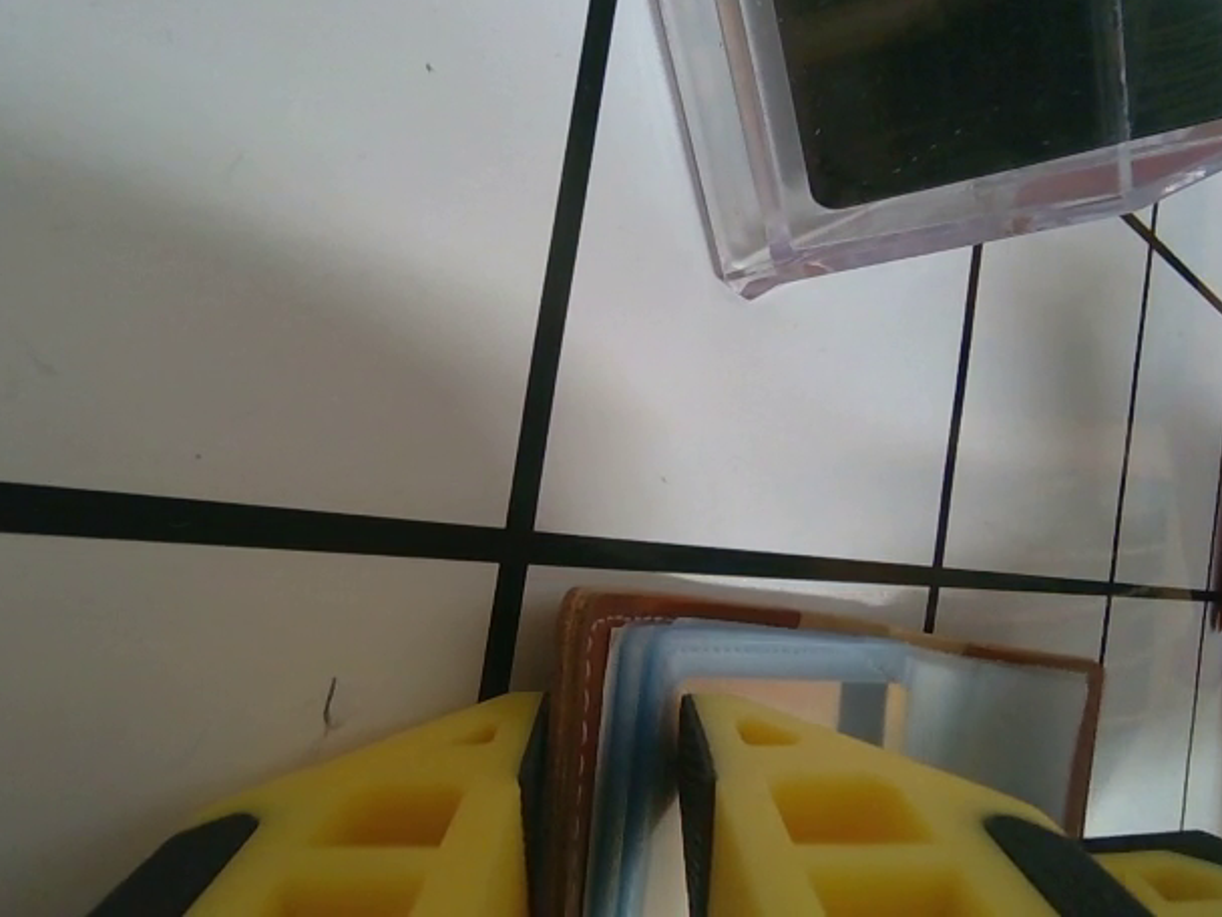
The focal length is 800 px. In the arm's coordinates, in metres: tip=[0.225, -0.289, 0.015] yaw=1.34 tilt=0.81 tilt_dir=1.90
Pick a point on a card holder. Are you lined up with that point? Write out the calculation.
Card holder: pixel (1013, 728)
Where the gripper would land if lowered straight down: (619, 728)
Error right in the image ~ 0.099 m
Error up in the image ~ -0.027 m
Image right, in the arm's axes = (cos(yaw), sin(yaw)) = (cos(1.34), sin(1.34)) = (0.229, 0.973)
Image up, in the arm's axes = (-sin(yaw), cos(yaw)) = (-0.973, 0.229)
Move = error right * image right + error up * image up = 0.099 * (0.229, 0.973) + (-0.027) * (-0.973, 0.229) = (0.049, 0.090) m
Target = tip + move = (0.225, -0.289) + (0.049, 0.090) = (0.274, -0.199) m
Distance to move = sqrt(0.049**2 + 0.090**2) = 0.102 m
Lined up (within 0.02 m)? 0.102 >= 0.02, so no
